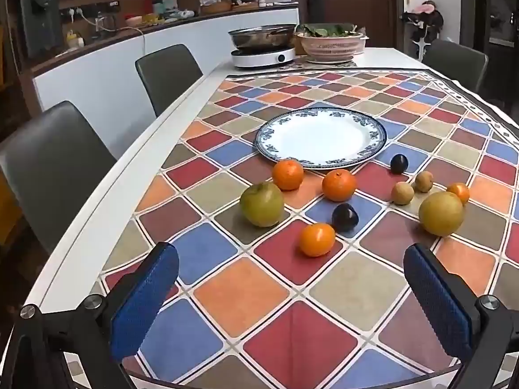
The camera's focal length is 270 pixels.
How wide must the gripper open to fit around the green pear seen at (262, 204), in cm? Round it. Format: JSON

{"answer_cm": 5}

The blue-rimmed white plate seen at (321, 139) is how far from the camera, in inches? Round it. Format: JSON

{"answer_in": 18}

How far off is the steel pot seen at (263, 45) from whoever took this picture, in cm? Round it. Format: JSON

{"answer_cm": 91}

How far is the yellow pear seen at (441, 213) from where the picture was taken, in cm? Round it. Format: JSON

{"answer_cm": 24}

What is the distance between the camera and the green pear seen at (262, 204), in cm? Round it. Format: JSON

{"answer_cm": 28}

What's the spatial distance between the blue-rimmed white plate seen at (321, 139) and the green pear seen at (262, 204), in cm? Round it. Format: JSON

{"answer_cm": 21}

